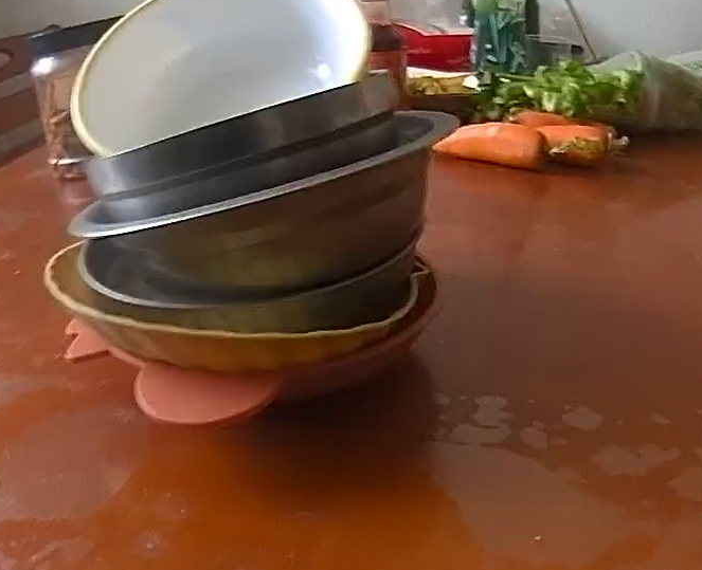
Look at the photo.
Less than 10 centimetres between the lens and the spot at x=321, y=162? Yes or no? No.
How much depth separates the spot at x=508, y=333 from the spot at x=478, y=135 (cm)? 21.8 centimetres.
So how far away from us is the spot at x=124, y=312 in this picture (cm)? 21.0 centimetres.
